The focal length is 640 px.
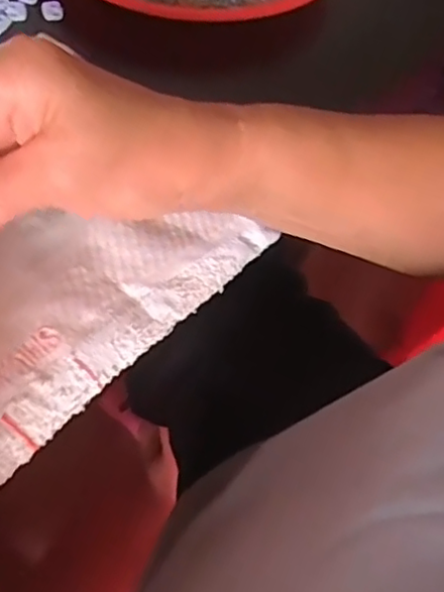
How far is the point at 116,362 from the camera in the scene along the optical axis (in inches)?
11.20

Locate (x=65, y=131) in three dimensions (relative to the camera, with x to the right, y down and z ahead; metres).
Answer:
(-0.055, -0.058, 0.218)

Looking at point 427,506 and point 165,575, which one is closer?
point 427,506

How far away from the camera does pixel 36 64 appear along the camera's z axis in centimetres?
21.3

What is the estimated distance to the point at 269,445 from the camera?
1.125ft

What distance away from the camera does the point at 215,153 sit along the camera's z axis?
24.8 centimetres

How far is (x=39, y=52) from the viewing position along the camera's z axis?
0.701 feet

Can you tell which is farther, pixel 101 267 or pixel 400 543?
pixel 101 267

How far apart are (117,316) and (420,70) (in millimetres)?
1057

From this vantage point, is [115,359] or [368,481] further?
[115,359]

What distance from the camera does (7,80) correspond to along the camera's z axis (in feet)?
0.695

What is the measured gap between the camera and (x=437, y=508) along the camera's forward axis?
21.9 cm

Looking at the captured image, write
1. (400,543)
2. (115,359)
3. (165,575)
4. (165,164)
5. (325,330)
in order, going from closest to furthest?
(400,543) < (165,164) < (115,359) < (165,575) < (325,330)

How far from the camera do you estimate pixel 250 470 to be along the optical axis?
33.7cm

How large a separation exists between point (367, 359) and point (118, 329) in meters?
0.372

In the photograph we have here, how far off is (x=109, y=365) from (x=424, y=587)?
0.148 meters

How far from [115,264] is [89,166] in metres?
0.088

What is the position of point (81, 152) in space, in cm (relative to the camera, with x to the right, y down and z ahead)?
(-5.0, -5.1, 22.2)

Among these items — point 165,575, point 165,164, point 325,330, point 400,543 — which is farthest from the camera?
point 325,330

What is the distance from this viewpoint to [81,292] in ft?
0.966

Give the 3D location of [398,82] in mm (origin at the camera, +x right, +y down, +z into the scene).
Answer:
(328, -401, 1205)
